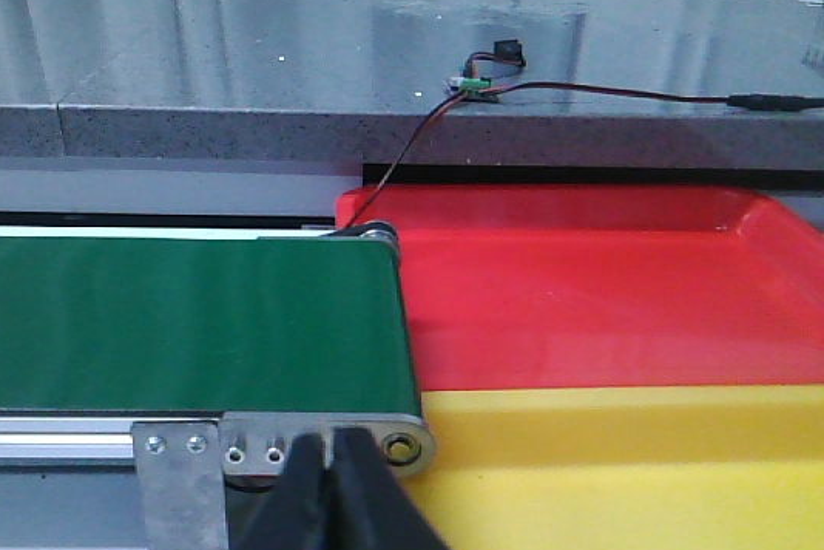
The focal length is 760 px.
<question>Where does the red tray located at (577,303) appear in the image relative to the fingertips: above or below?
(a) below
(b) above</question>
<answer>b</answer>
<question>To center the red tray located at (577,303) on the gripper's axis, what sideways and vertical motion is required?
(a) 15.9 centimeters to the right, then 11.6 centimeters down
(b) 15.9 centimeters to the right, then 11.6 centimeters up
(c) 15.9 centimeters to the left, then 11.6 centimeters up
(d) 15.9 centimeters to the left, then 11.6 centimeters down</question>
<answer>a</answer>
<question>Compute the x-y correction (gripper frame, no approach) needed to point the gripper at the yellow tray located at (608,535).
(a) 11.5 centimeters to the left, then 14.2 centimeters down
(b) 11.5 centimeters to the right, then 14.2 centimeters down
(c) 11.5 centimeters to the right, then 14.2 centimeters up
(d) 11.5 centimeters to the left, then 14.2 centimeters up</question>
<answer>b</answer>
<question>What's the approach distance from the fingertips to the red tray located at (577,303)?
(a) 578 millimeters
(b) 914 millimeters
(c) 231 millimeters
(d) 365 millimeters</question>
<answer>d</answer>
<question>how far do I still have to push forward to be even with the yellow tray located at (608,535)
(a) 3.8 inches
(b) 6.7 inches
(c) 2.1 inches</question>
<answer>b</answer>
